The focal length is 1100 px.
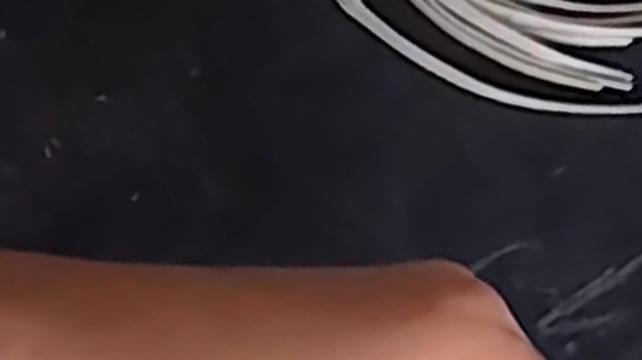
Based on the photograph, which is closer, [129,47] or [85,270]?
[85,270]

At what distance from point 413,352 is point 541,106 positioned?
175 mm

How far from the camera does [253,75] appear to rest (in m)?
0.37

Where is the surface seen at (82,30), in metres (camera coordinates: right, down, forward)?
(-0.080, -0.050, 0.378)

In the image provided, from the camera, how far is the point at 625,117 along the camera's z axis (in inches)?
14.09

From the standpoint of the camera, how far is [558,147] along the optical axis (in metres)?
0.36

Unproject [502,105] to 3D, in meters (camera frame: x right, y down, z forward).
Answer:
(0.060, -0.025, 0.363)

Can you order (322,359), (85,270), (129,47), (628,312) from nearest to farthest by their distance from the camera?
(322,359)
(85,270)
(628,312)
(129,47)

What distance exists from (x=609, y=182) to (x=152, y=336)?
0.19m

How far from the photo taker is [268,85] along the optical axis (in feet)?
1.21

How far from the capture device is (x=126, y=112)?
36.8cm

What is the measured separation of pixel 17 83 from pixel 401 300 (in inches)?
8.03

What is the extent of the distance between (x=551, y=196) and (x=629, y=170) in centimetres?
2.8

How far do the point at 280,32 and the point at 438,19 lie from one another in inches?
2.10

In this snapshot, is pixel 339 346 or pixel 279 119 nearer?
pixel 339 346

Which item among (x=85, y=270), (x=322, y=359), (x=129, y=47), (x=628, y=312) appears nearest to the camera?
(x=322, y=359)

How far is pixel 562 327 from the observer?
0.33 metres

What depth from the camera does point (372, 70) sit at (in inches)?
14.48

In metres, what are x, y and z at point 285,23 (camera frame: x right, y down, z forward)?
(-0.012, -0.053, 0.375)

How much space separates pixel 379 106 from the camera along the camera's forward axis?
363mm

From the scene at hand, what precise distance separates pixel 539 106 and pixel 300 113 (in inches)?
3.12

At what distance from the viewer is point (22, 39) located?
377 mm

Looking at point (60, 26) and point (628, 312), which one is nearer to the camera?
point (628, 312)
